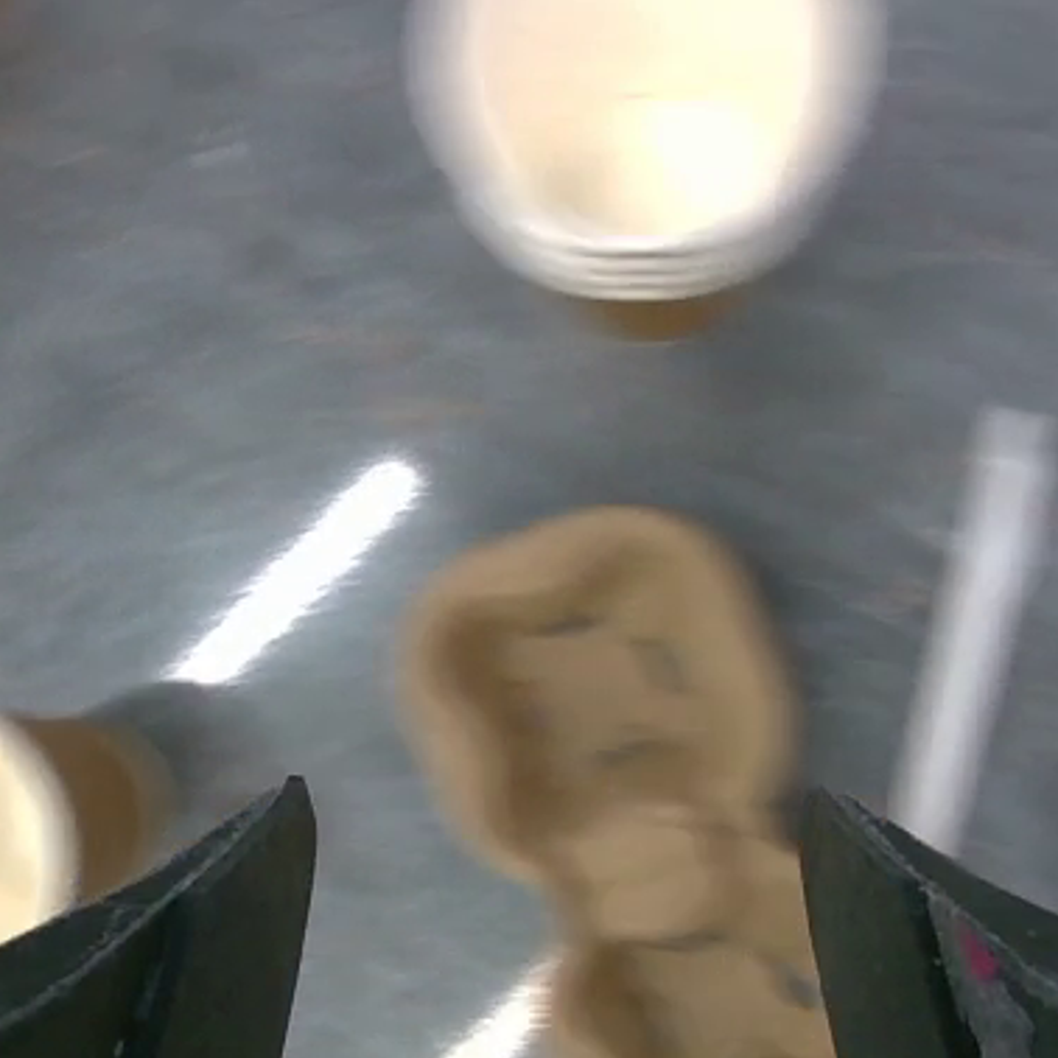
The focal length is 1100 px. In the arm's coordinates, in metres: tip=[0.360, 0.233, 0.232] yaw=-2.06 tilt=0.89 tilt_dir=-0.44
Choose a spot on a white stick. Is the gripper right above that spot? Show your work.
White stick: pixel (1000, 535)
Going straight down, the gripper lands at: (595, 743)
Gap right in the picture ≈ 0.130 m
Gap up in the picture ≈ 0.066 m
Picture right, in the arm's axes = (cos(yaw), sin(yaw)) = (cos(-2.06), sin(-2.06)) = (-0.470, -0.883)
Picture up, in the arm's axes = (-sin(yaw), cos(yaw)) = (0.883, -0.470)
Move = gap right * picture right + gap up * picture up = 0.130 * (-0.470, -0.883) + 0.066 * (0.883, -0.470) = (-0.003, -0.146) m
Target = tip + move = (0.360, 0.233) + (-0.003, -0.146) = (0.357, 0.087) m
Distance to move = sqrt((-0.003)^2 + (-0.146)^2) = 0.146 m
Lined up (within 0.02 m)? 0.146 >= 0.02, so no
